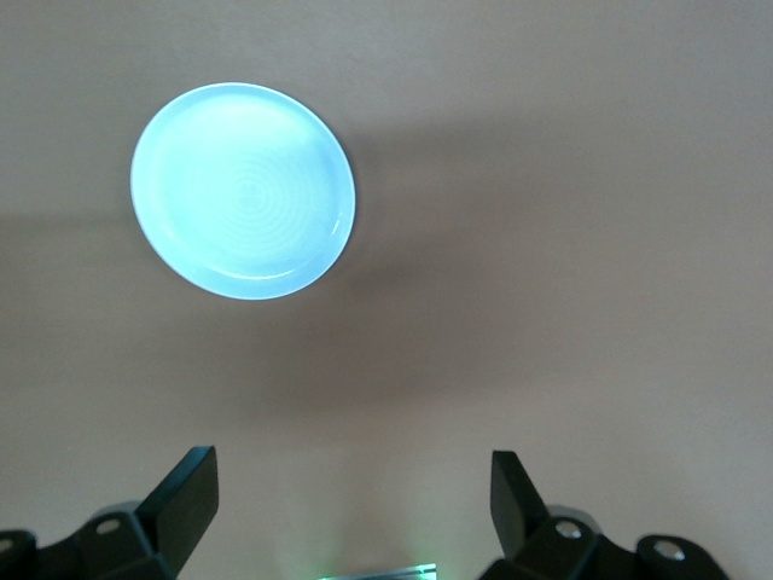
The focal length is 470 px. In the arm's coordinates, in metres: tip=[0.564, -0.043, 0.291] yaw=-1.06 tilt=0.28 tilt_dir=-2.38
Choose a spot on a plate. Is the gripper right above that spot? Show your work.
Plate: at (243, 181)
Where the gripper would land: (352, 238)
Gap right in the image ≈ -0.092 m
Gap up in the image ≈ 0.054 m
Image right, in the arm's axes = (cos(yaw), sin(yaw)) = (cos(-1.06), sin(-1.06)) = (0.489, -0.872)
Image up, in the arm's axes = (-sin(yaw), cos(yaw)) = (0.872, 0.489)
Move = gap right × image right + gap up × image up = -0.092 × (0.489, -0.872) + 0.054 × (0.872, 0.489) = (0.002, 0.107) m
Target = tip + move = (0.564, -0.043) + (0.002, 0.107) = (0.566, 0.064) m
Distance to move = √(0.002² + 0.107²) = 0.107 m
Lined up (within 0.02 m)? 0.107 ≥ 0.02, so no
